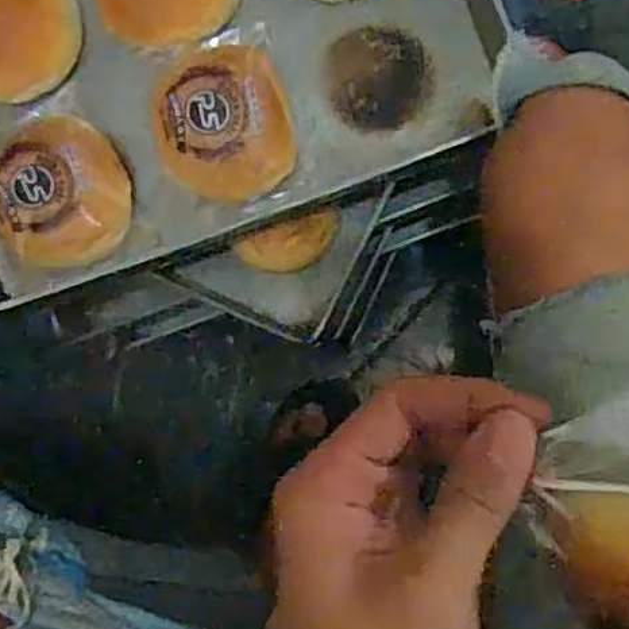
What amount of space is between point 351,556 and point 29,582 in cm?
28.4

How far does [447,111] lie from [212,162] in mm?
178

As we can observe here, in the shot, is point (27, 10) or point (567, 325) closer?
point (567, 325)

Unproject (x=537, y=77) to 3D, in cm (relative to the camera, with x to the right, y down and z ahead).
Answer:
(11.8, -12.5, 40.8)

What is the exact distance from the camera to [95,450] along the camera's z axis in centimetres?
64.8

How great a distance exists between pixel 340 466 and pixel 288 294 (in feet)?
1.262

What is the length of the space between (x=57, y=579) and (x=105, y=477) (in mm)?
185

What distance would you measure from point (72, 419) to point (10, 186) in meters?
0.182

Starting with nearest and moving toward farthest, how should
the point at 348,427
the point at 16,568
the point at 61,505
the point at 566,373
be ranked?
the point at 348,427 → the point at 566,373 → the point at 16,568 → the point at 61,505

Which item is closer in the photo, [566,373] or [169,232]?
[566,373]

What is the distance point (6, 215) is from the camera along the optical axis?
0.578m

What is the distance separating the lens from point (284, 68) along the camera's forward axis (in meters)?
0.588

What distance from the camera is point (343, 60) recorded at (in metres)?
0.586

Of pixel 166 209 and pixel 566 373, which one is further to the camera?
pixel 166 209

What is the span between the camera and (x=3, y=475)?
59.1cm

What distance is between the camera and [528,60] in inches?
16.01

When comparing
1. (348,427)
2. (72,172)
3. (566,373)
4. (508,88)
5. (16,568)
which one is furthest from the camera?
(72,172)

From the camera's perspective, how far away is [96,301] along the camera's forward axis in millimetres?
650

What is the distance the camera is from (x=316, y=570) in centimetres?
23.8

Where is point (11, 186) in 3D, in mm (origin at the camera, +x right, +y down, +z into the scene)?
(-204, -87, 567)

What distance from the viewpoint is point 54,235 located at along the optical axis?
1.878ft

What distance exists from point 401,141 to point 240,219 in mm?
132

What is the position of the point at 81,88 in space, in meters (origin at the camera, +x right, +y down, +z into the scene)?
(-0.169, -0.167, 0.610)
